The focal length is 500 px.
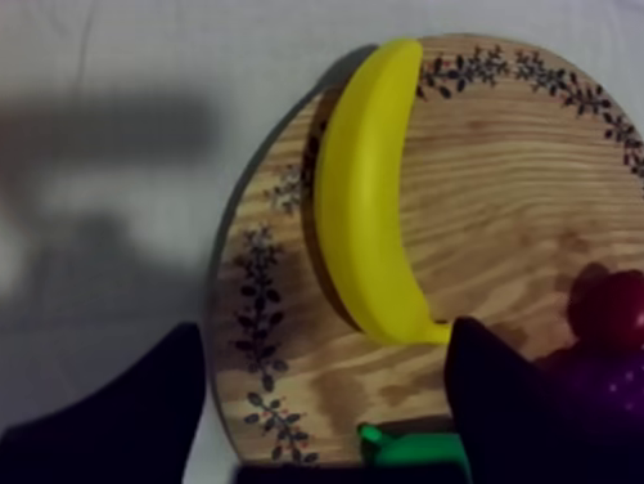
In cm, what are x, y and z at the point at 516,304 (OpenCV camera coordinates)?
(11.6, 3.7, 28.0)

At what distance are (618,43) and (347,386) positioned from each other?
0.313m

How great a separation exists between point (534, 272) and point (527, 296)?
15 millimetres

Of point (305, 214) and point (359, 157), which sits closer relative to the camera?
point (359, 157)

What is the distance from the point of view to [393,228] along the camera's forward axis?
21.8 cm

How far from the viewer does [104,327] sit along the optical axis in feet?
0.744

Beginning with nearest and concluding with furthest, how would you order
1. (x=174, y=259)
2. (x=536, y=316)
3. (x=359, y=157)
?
(x=359, y=157), (x=174, y=259), (x=536, y=316)

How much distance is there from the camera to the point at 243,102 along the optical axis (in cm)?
24.0

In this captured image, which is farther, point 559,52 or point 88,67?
point 559,52

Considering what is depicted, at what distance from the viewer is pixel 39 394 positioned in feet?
0.718

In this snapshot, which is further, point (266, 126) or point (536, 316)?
point (536, 316)

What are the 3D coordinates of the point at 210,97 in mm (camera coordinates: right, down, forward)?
(-56, -72, 236)

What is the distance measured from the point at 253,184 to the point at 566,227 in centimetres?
19.5

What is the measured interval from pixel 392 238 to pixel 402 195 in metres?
0.049

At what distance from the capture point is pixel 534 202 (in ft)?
0.918

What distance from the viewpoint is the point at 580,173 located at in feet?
0.941

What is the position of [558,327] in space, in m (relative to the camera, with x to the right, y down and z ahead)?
(0.151, 0.054, 0.289)

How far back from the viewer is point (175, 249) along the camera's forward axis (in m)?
0.235

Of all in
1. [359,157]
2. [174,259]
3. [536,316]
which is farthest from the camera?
[536,316]

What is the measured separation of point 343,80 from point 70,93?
139 mm

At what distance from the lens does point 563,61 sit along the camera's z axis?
0.271 meters

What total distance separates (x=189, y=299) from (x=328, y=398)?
8.8cm

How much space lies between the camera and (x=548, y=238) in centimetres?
28.4
